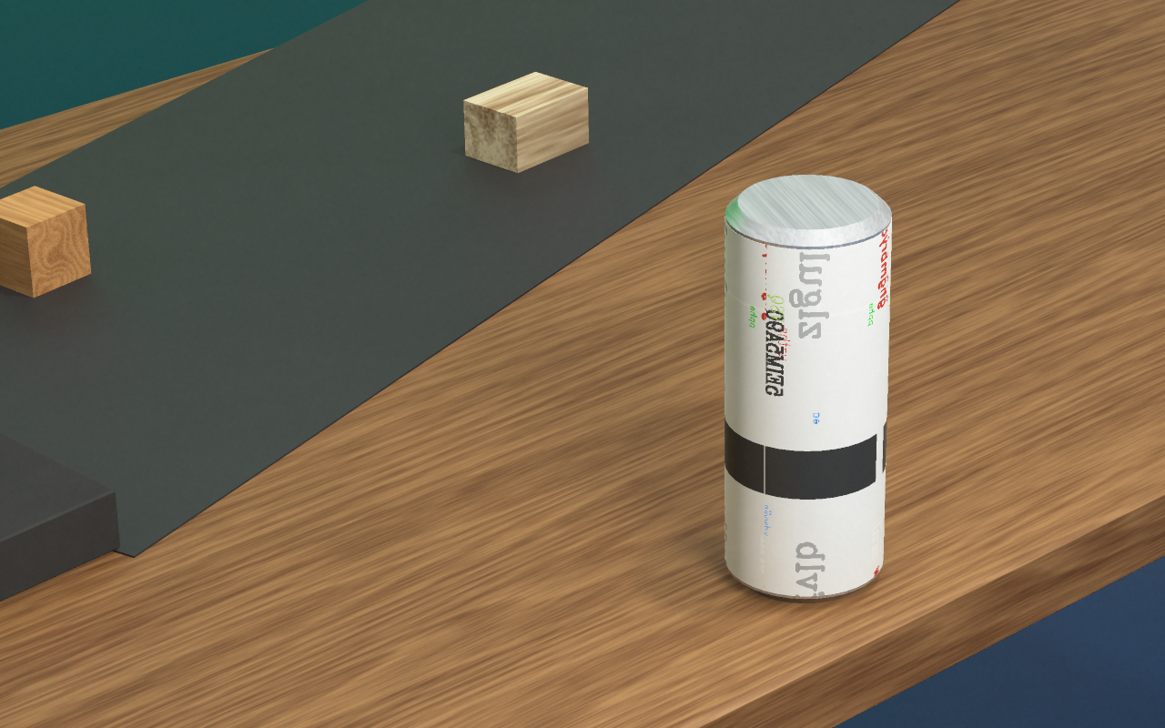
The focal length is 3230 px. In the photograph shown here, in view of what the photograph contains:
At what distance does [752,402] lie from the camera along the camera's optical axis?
3.402 ft

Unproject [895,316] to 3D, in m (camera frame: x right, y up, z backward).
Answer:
(0.122, 0.019, -1.266)

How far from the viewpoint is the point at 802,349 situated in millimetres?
1021

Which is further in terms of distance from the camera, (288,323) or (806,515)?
(288,323)

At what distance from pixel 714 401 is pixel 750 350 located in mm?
172

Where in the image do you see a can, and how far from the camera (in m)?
(805, 386), 1.026 m

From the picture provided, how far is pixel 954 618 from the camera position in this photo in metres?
1.073

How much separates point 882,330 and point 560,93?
1.355 ft

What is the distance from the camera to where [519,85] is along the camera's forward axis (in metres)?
1.427

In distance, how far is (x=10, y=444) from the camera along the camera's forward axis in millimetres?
1128

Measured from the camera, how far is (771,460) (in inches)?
40.99

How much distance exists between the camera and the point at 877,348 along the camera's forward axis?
40.66 inches

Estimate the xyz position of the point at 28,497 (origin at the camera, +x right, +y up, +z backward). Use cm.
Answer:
(-18.7, -4.5, -109.2)

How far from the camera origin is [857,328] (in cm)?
102.2

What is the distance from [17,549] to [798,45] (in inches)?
23.27

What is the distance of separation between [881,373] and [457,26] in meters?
0.581

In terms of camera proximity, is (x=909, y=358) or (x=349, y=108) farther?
(x=349, y=108)

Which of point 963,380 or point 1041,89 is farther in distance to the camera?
point 1041,89
